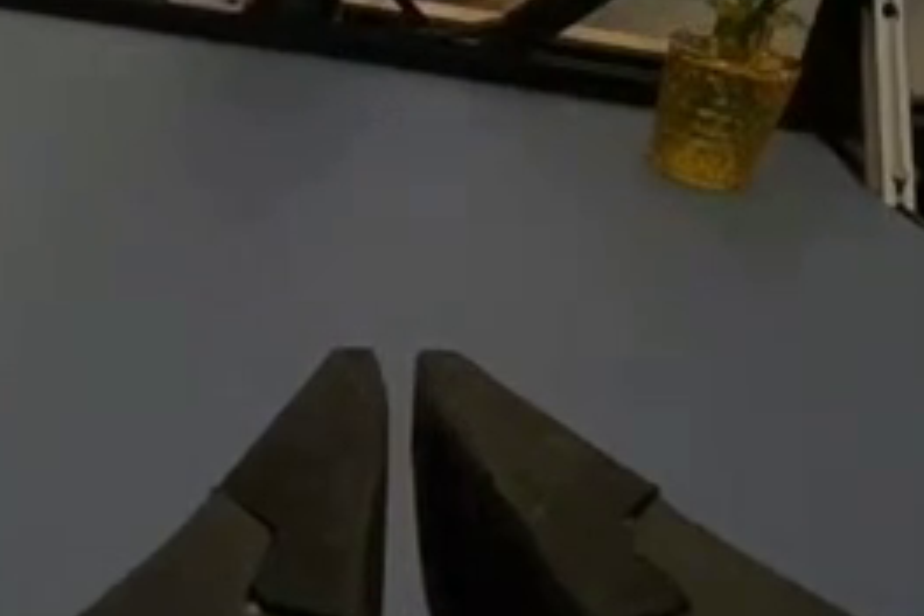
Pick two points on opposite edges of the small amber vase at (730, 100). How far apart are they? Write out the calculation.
True size ≈ 6.8 cm
Edge pixels: (663, 83), (781, 113)
Apparent size = √((781 - 663)² + (113 - 83)²) = 122 px
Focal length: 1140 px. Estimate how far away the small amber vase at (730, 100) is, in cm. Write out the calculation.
Distance from the camera = focal length × true size / apparent size = 1140 × 6.8 / 122 = 63.5 cm
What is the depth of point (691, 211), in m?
0.614
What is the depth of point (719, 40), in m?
0.650
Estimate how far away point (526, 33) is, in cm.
77.1
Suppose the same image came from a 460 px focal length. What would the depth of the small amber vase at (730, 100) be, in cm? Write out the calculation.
Distance from the camera = focal length × true size / apparent size = 460 × 6.8 / 122 = 25.6 cm
